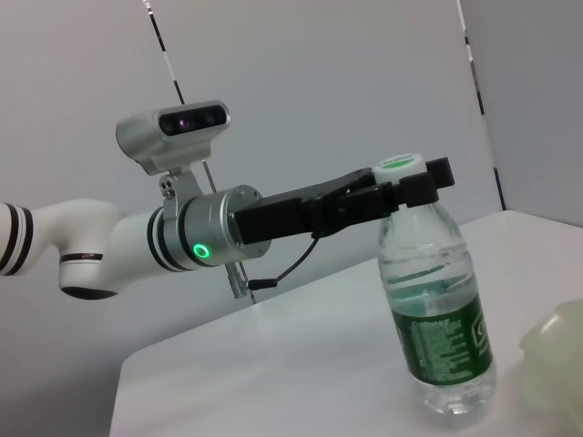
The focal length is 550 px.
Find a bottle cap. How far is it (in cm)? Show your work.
Position in the image: (393, 168)
Opposite edges: (375, 178), (423, 159)
Size in pixels = sqrt((423 - 375)^2 + (178 - 159)^2) = 52 px
Actual size ≈ 3.4 cm
Distance = focal length * actual size / size in pixels = 550 * 3.4 / 52 = 36.0 cm
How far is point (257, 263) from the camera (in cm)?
79.4
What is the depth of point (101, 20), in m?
0.682
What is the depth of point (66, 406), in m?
0.748
